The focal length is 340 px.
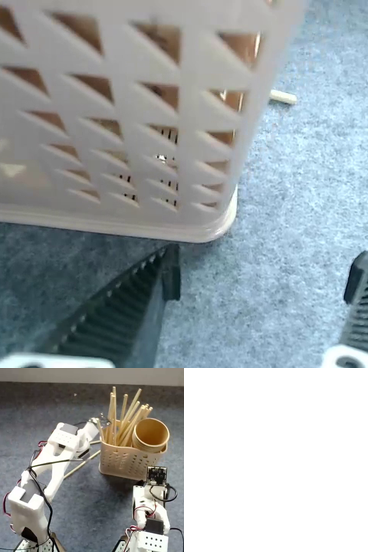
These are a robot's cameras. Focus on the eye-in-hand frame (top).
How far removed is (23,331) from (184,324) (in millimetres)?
70

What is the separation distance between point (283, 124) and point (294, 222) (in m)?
0.063

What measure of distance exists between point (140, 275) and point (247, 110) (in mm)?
59

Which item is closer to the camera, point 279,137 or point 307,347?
point 307,347

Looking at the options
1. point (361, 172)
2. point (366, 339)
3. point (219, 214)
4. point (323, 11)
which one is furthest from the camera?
point (323, 11)

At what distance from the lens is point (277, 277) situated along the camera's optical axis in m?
0.170

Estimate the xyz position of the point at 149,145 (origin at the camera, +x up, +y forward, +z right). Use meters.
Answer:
(0.011, 0.102, -0.010)

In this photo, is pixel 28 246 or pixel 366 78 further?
pixel 366 78

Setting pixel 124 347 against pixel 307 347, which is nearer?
pixel 124 347

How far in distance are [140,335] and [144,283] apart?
1.9 cm

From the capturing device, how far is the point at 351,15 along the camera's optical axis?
250 mm

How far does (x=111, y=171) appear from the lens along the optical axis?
0.121 metres

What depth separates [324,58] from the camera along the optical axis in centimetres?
23.2

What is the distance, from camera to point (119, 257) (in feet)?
0.560

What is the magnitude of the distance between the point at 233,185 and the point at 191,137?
35 mm

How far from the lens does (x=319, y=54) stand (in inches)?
9.17

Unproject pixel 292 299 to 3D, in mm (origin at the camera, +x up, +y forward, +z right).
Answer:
(-56, 166, 53)

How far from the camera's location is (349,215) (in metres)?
0.186

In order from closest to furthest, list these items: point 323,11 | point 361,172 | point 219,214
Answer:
point 219,214 < point 361,172 < point 323,11

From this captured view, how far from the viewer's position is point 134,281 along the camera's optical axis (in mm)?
103

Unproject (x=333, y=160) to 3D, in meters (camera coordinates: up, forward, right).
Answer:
(0.014, 0.200, 0.089)

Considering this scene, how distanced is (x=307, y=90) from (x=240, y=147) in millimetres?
146

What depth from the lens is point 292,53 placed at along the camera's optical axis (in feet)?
0.759
